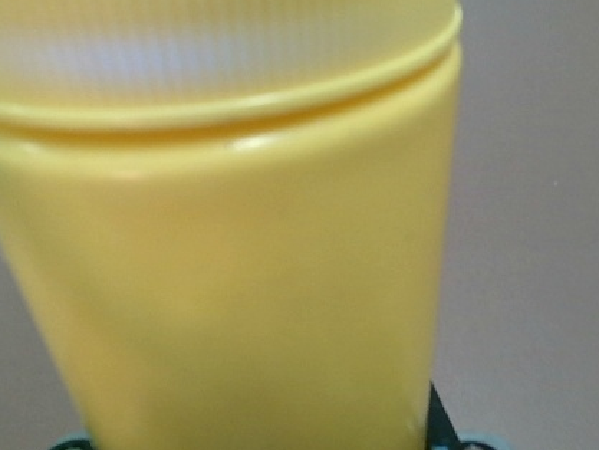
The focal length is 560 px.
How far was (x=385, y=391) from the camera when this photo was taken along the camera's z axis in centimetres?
9.3

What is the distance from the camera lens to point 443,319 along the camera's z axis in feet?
0.989

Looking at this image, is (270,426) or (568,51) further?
(568,51)

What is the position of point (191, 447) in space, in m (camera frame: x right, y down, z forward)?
(-0.016, 0.034, 0.087)

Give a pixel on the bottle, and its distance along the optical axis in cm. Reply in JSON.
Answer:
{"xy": [219, 237], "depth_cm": 6.5}

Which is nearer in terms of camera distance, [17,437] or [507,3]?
[17,437]

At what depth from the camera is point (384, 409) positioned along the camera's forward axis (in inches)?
3.73

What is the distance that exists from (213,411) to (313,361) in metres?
0.016

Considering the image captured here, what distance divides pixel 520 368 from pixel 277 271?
0.253 metres

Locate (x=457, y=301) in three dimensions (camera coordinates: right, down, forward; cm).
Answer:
(8.8, 4.2, 30.8)

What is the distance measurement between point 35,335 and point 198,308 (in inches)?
11.20

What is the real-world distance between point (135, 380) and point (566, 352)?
26.5 centimetres

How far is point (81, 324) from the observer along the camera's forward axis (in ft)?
0.254

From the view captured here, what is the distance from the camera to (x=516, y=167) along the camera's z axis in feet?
1.179

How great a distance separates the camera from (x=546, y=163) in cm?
35.9

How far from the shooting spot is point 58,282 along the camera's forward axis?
7.4cm

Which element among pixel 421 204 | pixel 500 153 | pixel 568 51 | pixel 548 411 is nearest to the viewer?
pixel 421 204

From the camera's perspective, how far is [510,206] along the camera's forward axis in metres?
0.342
